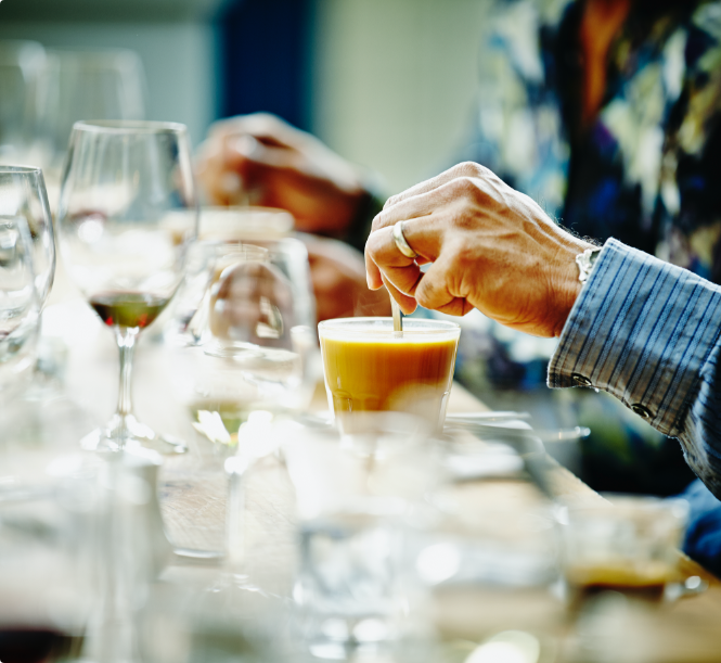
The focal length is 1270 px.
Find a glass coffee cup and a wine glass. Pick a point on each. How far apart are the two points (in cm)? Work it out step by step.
Glass coffee cup: at (389, 366), depth ≈ 75.0 cm
Wine glass: at (126, 241), depth ≈ 82.8 cm
Offset in the image plane ≈ 18.8 cm
Depth offset = 82.8 − 75.0 = 7.8 cm
Straight-line distance = √(offset in the image plane² + depth offset²) = √(18.8² + 7.8²) = 20.4 cm
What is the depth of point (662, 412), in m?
0.794
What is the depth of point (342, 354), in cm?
76.0
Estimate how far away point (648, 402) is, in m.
0.794
